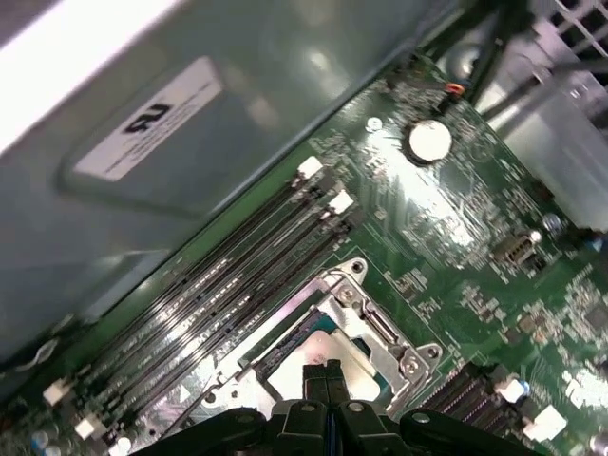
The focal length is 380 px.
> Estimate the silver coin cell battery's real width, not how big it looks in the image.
Approximately 2.2cm.
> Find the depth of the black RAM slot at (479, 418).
Approximately 17.9cm.
